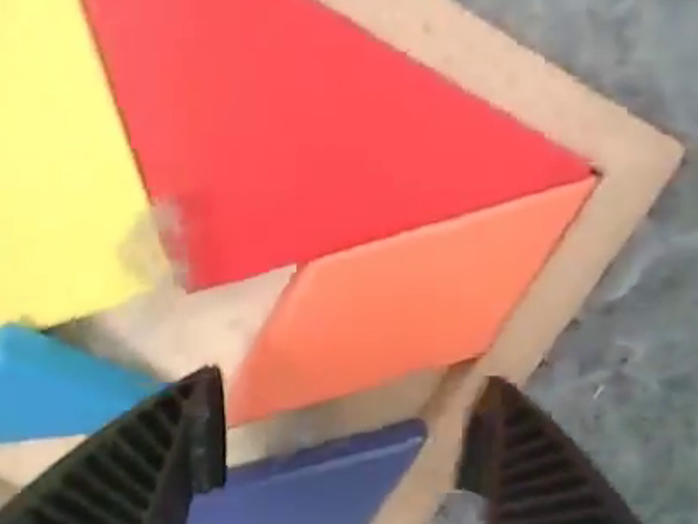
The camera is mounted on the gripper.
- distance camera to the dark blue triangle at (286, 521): 15.4 centimetres
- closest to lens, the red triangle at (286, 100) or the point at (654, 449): the red triangle at (286, 100)
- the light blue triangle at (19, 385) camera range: 13.1 centimetres
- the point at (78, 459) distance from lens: 9.8 centimetres
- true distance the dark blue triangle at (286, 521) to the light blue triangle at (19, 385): 5.9 centimetres
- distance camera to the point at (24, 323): 13.3 centimetres
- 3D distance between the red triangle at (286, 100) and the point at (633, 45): 6.0 centimetres
